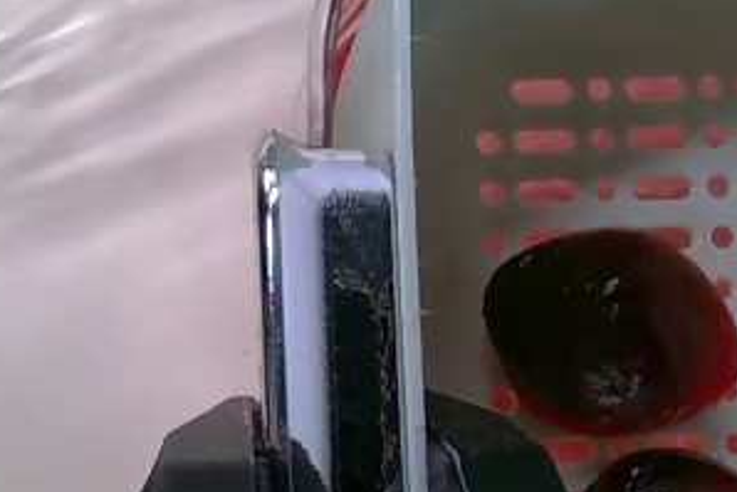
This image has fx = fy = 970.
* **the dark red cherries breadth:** 3.2 centimetres
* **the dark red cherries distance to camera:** 13.3 centimetres
